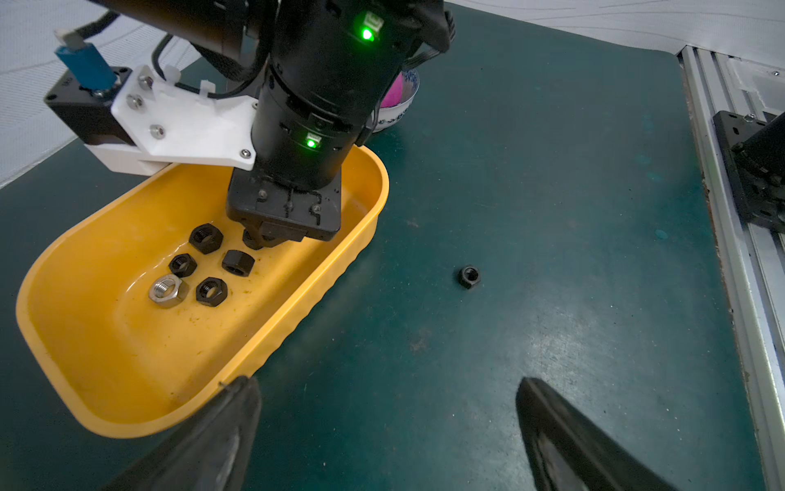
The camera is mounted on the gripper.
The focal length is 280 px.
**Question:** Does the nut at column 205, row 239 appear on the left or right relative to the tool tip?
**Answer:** Going by the photo, left.

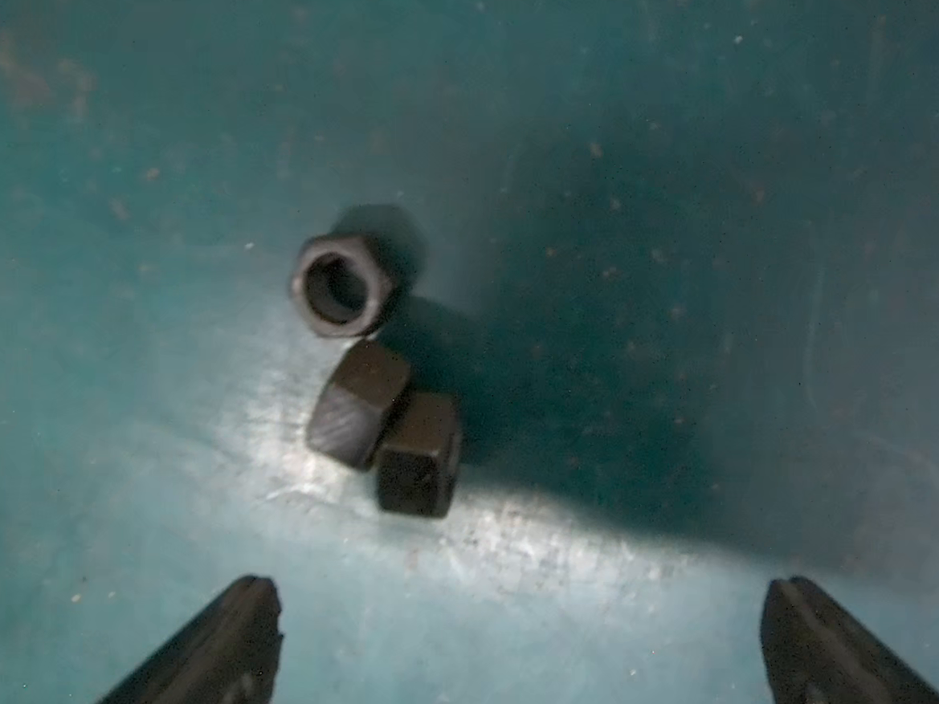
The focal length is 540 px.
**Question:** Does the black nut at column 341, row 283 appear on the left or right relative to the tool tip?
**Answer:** Going by the photo, left.

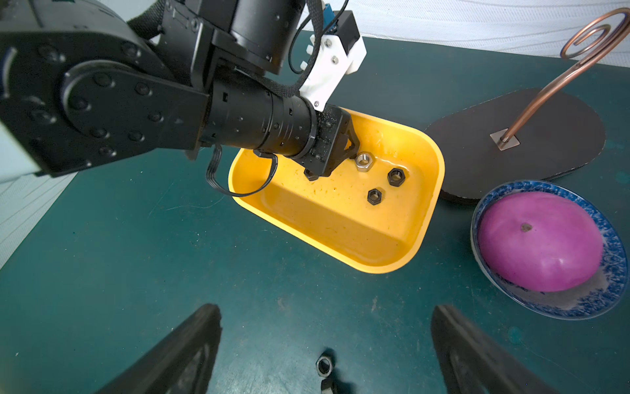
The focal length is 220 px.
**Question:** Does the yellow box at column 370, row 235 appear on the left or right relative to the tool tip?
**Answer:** Going by the photo, right.

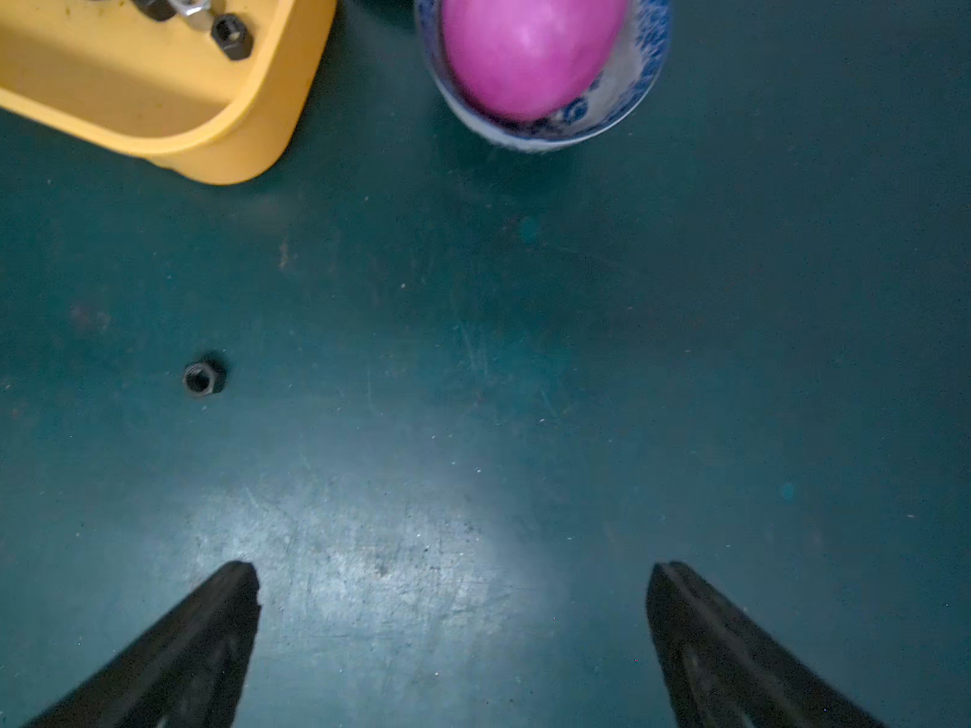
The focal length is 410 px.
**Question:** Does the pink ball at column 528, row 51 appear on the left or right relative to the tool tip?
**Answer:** Going by the photo, right.

